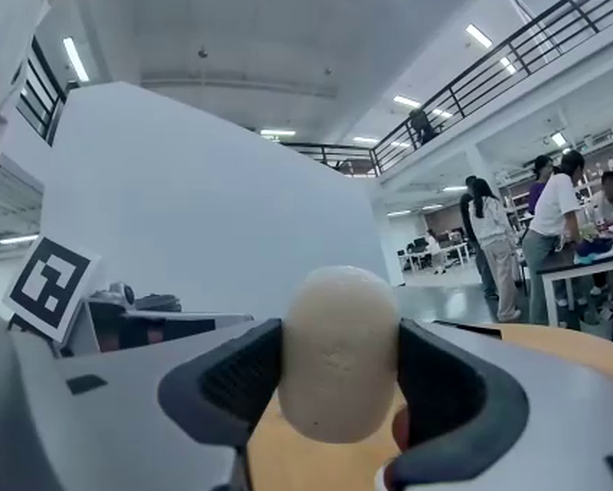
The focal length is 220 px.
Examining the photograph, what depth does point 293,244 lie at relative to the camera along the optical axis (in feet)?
7.477

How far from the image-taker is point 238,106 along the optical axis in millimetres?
5191

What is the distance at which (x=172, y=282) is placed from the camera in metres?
1.745

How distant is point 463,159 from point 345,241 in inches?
123.83

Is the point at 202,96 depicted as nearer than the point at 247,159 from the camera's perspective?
No

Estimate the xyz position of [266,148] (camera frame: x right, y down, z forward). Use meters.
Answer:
(-0.480, -1.075, 2.308)

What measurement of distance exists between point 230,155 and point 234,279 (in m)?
1.232

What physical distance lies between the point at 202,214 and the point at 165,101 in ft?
4.386

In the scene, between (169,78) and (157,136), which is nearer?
(157,136)

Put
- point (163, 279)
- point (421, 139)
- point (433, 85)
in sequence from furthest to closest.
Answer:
point (433, 85) → point (421, 139) → point (163, 279)

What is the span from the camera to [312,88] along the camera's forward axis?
4.912m

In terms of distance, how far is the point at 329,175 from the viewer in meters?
2.628

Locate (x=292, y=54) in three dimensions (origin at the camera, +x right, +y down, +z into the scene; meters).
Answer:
(-0.499, -4.214, 3.819)

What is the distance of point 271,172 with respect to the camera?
7.535 feet

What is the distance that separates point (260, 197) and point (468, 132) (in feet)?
10.941

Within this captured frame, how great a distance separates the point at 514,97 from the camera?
1.695 meters

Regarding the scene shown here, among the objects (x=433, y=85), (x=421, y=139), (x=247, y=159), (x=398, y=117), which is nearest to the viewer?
(x=247, y=159)

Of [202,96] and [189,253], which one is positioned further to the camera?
[202,96]

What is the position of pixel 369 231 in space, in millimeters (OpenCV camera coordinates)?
(828, -170, 2768)

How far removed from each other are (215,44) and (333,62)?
8.969 ft

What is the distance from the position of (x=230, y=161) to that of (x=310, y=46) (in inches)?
151.75

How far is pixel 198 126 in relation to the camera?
2.004 metres

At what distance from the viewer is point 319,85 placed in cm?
483.7
